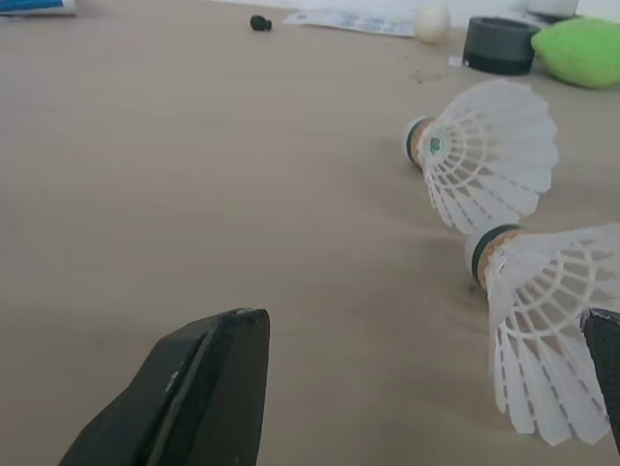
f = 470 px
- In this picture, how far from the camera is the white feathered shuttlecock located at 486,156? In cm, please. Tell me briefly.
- The range from the camera to the white feathered shuttlecock located at 486,156 is 20.4 cm.
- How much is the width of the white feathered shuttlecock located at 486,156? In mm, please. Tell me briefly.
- For the white feathered shuttlecock located at 486,156, the width is 58 mm.
